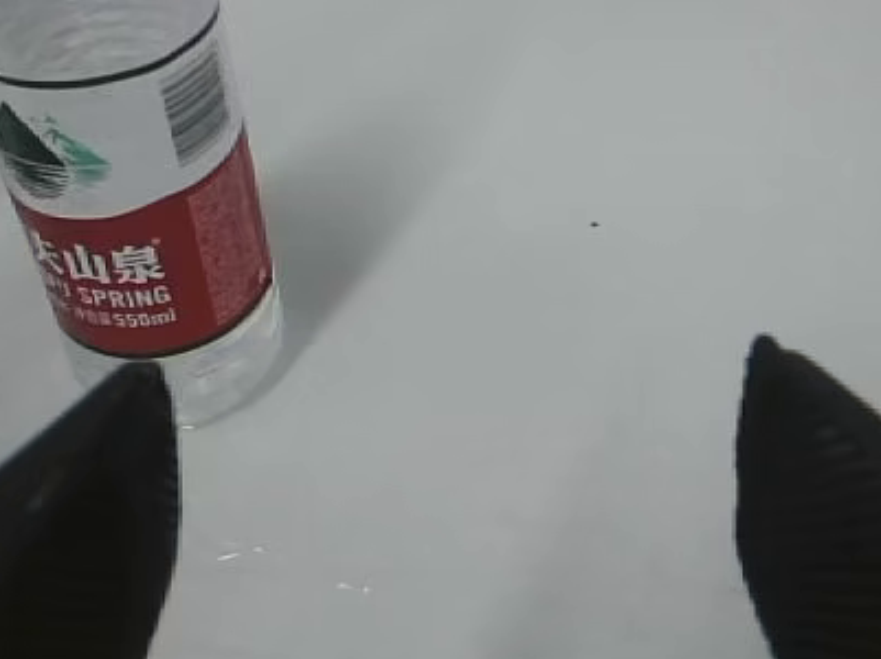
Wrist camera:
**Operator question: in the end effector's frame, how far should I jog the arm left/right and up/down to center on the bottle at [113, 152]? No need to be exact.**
left: 8 cm and down: 2 cm

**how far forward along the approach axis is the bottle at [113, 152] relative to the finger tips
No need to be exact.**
13 cm

